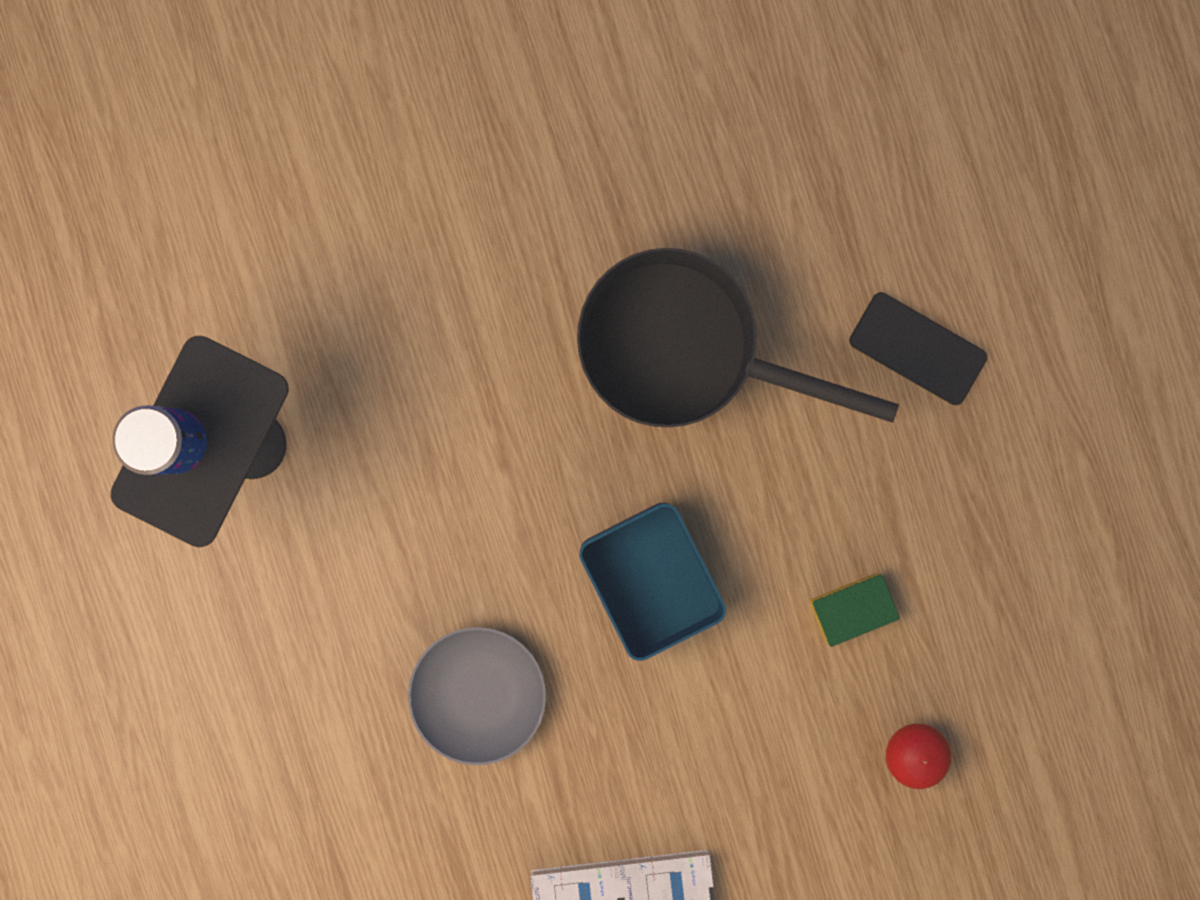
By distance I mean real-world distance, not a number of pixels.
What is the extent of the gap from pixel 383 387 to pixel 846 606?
23.44 inches

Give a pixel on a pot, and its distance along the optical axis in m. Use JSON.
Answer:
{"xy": [683, 343], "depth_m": 2.164}

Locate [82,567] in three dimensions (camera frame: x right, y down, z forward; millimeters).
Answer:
(-606, 138, 2166)

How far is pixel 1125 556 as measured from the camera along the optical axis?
7.107ft

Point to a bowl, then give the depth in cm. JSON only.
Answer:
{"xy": [476, 696], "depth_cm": 216.1}

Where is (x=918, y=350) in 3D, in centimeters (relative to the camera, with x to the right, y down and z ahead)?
(37.2, -11.6, 216.0)

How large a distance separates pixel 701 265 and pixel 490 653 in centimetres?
51.2

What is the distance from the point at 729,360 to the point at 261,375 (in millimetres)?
572

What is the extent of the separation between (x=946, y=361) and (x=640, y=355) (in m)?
0.357

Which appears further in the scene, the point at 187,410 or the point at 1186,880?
the point at 1186,880

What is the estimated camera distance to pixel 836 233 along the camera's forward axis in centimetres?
217.0

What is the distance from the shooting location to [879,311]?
2.161 metres

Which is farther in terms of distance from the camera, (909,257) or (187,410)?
(909,257)

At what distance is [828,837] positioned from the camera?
7.098 ft

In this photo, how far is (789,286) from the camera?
7.116ft

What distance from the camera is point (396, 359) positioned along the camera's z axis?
2.168 metres

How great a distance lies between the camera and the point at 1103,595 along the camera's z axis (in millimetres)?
2166

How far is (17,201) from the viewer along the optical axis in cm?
217.0
